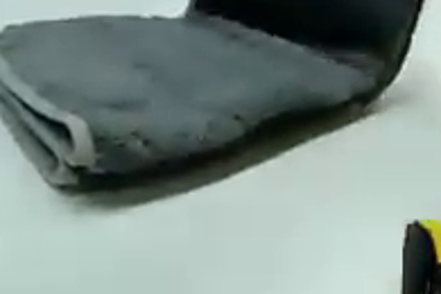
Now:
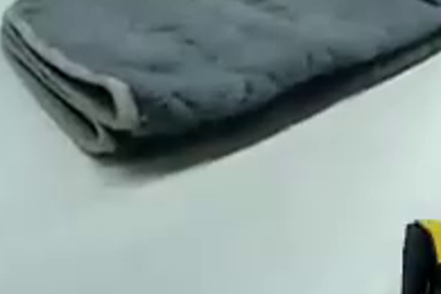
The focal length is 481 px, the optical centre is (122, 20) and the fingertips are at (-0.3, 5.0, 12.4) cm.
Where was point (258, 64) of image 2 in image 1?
[225, 103]
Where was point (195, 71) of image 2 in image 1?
[159, 110]
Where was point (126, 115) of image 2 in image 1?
[82, 152]
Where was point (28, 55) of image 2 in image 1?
[3, 89]
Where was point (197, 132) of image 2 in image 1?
[157, 169]
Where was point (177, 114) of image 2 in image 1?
[134, 153]
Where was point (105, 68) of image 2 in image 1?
[69, 106]
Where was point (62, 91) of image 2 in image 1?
[32, 126]
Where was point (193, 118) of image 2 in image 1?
[150, 157]
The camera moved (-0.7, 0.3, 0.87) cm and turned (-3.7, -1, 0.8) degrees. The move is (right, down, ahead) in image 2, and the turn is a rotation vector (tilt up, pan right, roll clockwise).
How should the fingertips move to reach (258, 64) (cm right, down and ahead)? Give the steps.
Same point in image 1: (225, 103)
Lens distortion: too large to triangulate
Depth by eye ≈ 20.6 cm
Right of the camera ≈ 6.0 cm
Down from the camera ≈ 1.9 cm
Offset = (right, down, depth) − fingertips = (6.0, 1.9, 20.6) − (-0.3, 5.0, 12.4) = (6.3, -3.1, 8.2) cm
If I closed now, would that point be between the fingertips? no
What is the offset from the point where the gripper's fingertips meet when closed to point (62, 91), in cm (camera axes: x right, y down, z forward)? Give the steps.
Same point in image 1: (32, 126)
Lens distortion: too large to triangulate
Depth by eye ≈ 20.5 cm
Right of the camera = (x − centre x) × depth ÷ focal length = (62 − 122) × 20.5 ÷ 481 = -2.6 cm
Down from the camera = (y − centre y) × depth ÷ focal length = (91 − 20) × 20.5 ÷ 481 = 3.0 cm
Offset = (right, down, depth) − fingertips = (-2.6, 3.0, 20.5) − (-0.3, 5.0, 12.4) = (-2.3, -2.0, 8.1) cm
If I closed now, would that point be between the fingertips? no
